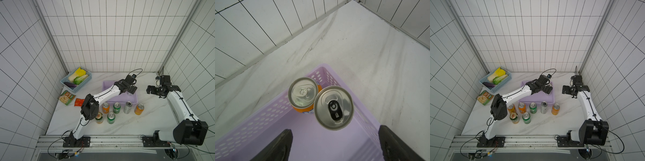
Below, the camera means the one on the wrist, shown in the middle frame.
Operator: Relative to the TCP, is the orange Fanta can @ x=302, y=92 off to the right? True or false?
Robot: false
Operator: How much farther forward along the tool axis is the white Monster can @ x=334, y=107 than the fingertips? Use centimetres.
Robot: 2.9
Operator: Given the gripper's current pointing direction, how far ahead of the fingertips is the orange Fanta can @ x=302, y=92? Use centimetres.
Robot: 6.8
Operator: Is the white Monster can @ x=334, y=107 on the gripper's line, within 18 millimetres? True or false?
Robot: true
